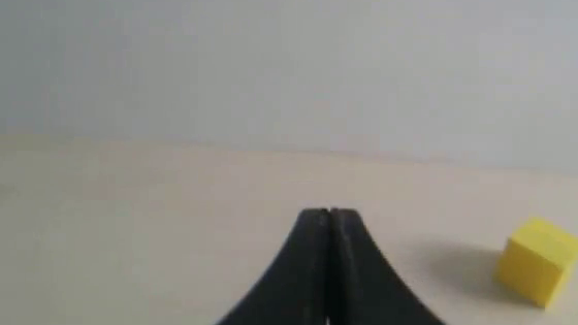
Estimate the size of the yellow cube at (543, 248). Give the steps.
Real size ≈ 7.8 cm
Opposite edges: (519, 292), (557, 225)
Size in pixels = √((557 − 519)² + (292 − 225)²) = 77 px
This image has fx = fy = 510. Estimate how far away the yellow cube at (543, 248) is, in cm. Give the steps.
Distance = focal length × real size ÷ size in pixels = 510 × 7.8 ÷ 77 = 51.7 cm
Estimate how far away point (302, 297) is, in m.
0.08
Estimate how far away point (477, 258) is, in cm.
56.4
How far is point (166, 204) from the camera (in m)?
0.58
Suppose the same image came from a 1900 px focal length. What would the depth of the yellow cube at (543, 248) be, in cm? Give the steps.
Distance = focal length × real size ÷ size in pixels = 1900 × 7.8 ÷ 77 = 192.5 cm
